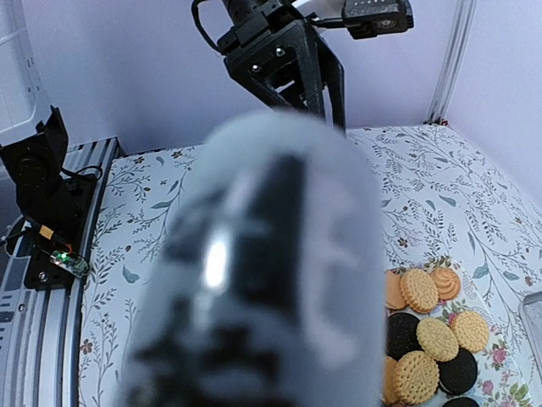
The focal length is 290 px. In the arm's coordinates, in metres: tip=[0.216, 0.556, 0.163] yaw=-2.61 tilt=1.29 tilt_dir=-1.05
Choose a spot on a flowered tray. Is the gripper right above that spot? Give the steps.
Flowered tray: pixel (494, 375)
Where the gripper would land: (270, 406)
Error right in the picture: about 0.222 m
Error up in the picture: about -0.009 m, after correcting for the viewing angle (in raw pixels, the point is above the landing spot)
Picture right, in the arm's axes = (cos(yaw), sin(yaw)) = (cos(-2.61), sin(-2.61)) = (-0.862, -0.507)
Picture up, in the arm's axes = (-sin(yaw), cos(yaw)) = (0.507, -0.862)
Move = error right * picture right + error up * picture up = 0.222 * (-0.862, -0.507) + (-0.009) * (0.507, -0.862) = (-0.196, -0.105) m
New position = tip + move = (0.216, 0.556) + (-0.196, -0.105) = (0.020, 0.451) m
Distance to move = sqrt((-0.196)^2 + (-0.105)^2) = 0.222 m
Lined up (within 0.02 m)? 0.222 >= 0.02, so no
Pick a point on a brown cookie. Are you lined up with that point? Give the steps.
Brown cookie: pixel (446, 280)
Where the gripper would land: (270, 406)
Error right in the picture: about 0.189 m
Error up in the picture: about 0.104 m
Picture right, in the arm's axes = (cos(yaw), sin(yaw)) = (cos(-2.61), sin(-2.61)) = (-0.862, -0.507)
Picture up, in the arm's axes = (-sin(yaw), cos(yaw)) = (0.507, -0.862)
Move = error right * picture right + error up * picture up = 0.189 * (-0.862, -0.507) + 0.104 * (0.507, -0.862) = (-0.110, -0.185) m
New position = tip + move = (0.216, 0.556) + (-0.110, -0.185) = (0.106, 0.371) m
Distance to move = sqrt((-0.110)^2 + (-0.185)^2) = 0.215 m
Lined up (within 0.02 m)? 0.215 >= 0.02, so no
